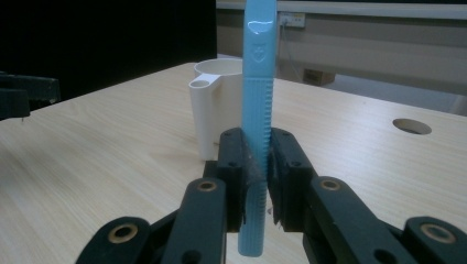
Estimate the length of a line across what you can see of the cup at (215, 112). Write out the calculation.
Physical size: about 11.4 cm
Edges: (215, 59), (215, 142)
Size in the image = 142 - 59 = 83 px
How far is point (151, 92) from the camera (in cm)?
48.4
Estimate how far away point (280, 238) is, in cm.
20.2
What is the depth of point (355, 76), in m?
1.439
